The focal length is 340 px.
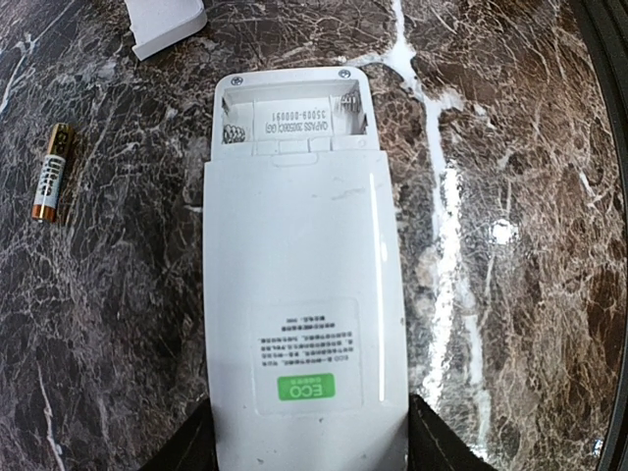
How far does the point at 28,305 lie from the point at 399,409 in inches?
5.79

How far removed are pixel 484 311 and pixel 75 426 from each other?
16.0 centimetres

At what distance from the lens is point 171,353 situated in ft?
0.336

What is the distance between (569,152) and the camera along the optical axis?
109mm

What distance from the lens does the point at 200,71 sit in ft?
0.404

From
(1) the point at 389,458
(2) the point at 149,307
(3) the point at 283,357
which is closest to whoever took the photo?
(1) the point at 389,458

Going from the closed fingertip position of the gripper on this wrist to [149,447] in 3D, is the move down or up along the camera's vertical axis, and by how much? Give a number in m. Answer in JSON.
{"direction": "down", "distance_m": 0.022}

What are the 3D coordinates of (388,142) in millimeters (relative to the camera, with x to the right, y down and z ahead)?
(29, -33, 112)

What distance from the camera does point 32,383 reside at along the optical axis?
0.333 ft

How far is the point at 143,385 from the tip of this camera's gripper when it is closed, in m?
0.060

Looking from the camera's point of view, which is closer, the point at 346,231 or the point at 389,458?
the point at 389,458

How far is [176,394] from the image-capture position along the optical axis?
3.92 inches

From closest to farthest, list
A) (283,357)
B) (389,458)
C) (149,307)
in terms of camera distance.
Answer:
1. (389,458)
2. (283,357)
3. (149,307)

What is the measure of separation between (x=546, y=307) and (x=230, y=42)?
0.536ft

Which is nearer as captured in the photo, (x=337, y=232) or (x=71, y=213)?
(x=337, y=232)

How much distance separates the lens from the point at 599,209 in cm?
10.3

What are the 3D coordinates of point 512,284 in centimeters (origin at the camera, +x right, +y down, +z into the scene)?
(7.2, 1.6, 10.1)

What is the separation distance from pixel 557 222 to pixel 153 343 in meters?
0.154

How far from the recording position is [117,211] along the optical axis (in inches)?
4.45

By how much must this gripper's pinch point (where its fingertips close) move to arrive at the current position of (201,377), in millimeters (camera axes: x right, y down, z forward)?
(-37, -8, 8)

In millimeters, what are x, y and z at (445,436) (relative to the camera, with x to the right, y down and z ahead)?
(33, 48, 66)

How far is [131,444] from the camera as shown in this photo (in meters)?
0.096

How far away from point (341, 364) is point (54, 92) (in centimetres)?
18.1

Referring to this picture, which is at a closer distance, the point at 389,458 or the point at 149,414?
the point at 389,458

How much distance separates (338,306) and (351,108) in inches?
2.54

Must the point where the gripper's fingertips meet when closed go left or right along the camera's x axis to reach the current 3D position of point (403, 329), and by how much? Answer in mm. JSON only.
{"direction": "right", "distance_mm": 23}

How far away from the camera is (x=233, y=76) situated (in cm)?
10.4
